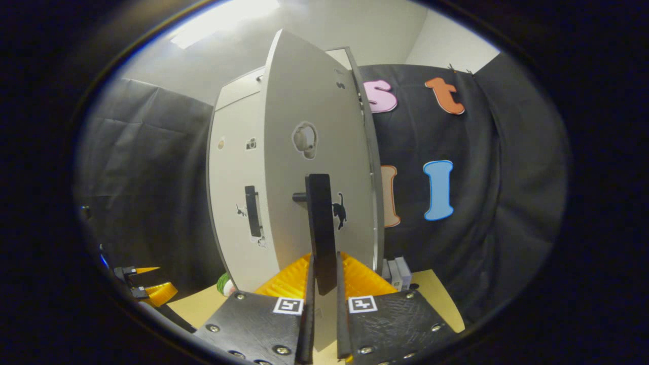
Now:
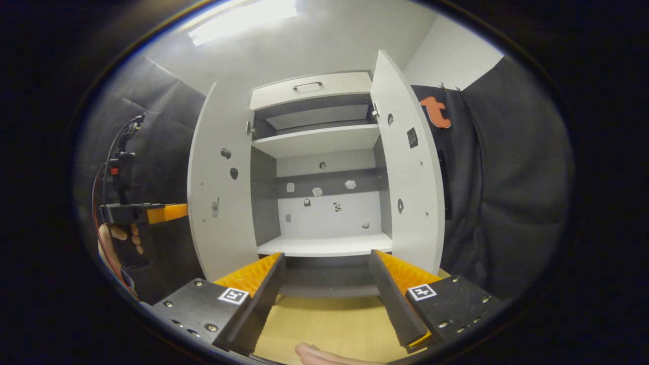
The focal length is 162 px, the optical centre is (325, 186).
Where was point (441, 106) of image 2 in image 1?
[451, 89]
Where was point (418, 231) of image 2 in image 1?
hidden
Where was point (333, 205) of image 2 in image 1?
hidden
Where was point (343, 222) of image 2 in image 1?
hidden
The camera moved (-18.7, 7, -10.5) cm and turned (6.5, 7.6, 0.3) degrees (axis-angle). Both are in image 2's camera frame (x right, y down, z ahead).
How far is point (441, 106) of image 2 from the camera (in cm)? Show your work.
Same point in image 1: (451, 89)
Lens distortion: too large to triangulate
Estimated depth ≈ 82.0 cm
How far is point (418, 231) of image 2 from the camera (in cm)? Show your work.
Same point in image 1: hidden, so can't triangulate
Estimated depth ≈ 29.1 cm
